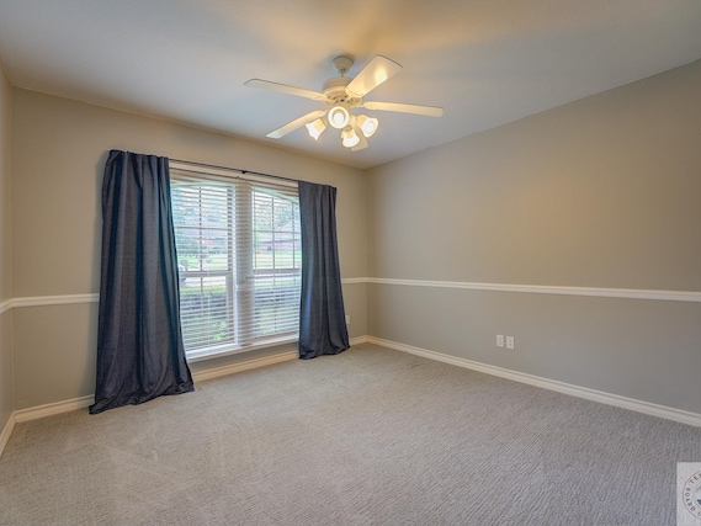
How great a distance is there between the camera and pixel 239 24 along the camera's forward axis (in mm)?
1834

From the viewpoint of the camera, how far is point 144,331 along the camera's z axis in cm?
283

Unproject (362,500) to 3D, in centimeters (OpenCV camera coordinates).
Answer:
(6, 114, 160)

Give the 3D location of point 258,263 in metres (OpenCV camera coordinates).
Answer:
(-1.02, 0.00, 3.66)

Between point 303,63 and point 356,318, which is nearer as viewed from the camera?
point 303,63

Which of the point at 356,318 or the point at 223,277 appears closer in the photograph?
the point at 223,277

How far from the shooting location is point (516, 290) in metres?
3.13

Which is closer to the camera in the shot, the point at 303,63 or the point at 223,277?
the point at 303,63

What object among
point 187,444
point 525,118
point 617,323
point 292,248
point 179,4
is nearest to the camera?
point 179,4

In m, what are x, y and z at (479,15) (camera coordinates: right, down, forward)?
(0.69, -1.33, 1.77)

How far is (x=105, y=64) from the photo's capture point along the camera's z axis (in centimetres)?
219

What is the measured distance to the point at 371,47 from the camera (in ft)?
6.64

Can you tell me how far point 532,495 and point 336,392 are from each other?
5.41 ft

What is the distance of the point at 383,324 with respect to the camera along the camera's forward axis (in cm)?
447

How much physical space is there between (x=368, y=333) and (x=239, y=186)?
8.47 feet

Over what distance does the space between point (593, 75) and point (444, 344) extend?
8.99 feet

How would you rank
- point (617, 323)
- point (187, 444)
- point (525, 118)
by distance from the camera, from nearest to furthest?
point (187, 444)
point (617, 323)
point (525, 118)

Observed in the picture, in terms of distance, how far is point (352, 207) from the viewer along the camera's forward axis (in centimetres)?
454

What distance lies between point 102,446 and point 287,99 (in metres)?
2.73

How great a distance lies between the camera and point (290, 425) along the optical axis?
2344 mm

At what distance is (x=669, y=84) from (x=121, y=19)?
3.49 m

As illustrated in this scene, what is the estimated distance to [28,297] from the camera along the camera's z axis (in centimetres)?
249

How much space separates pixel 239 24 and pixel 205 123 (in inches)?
59.5
